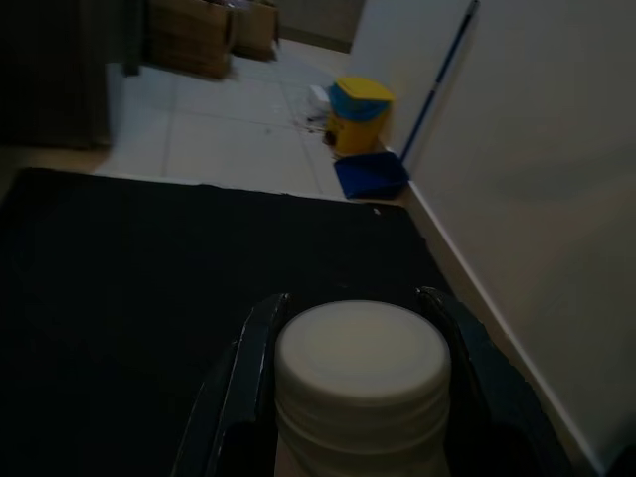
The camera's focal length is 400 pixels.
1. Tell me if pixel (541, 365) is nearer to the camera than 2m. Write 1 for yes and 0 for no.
1
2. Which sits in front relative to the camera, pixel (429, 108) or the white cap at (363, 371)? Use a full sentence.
Between pixel (429, 108) and the white cap at (363, 371), the one closer to the camera is the white cap at (363, 371).
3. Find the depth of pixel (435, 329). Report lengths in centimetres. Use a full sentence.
The z-distance from the camera to pixel (435, 329) is 8.4cm.
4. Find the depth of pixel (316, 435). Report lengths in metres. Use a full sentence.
The distance from the camera to pixel (316, 435) is 0.068m.
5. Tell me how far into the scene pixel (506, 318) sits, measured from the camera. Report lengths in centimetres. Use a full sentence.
The estimated depth of pixel (506, 318) from the camera is 103.1cm.
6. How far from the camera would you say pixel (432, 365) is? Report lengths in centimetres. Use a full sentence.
Pixel (432, 365) lies at roughly 7.3cm from the camera.
